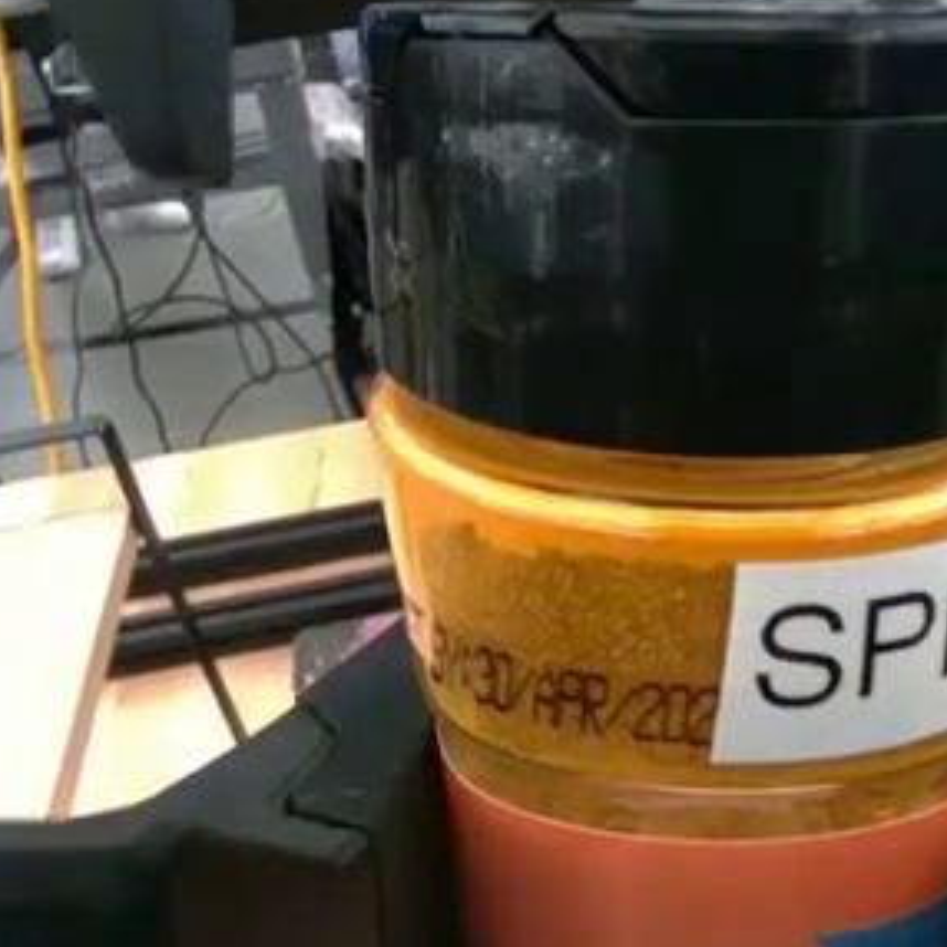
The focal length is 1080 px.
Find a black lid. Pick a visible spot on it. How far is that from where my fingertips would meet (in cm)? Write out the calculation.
Where the fingertips would meet: at (688, 613), depth ≈ 11.0 cm
Black lid: at (723, 200), depth ≈ 4.8 cm
Forward = object depth - fingertip depth = 4.8 - 11.0 = -6.2 cm
Right of the fingertips ≈ -0.4 cm
Down from the fingertips ≈ -2.9 cm
Distance = sqrt(forward^2 + right^2 + down^2) = sqrt((-6.2)^2 + (-0.4)^2 + (-2.9)^2) = 6.9 cm
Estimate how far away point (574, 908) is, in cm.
6.4
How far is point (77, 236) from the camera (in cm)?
266.6
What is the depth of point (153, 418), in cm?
214.2
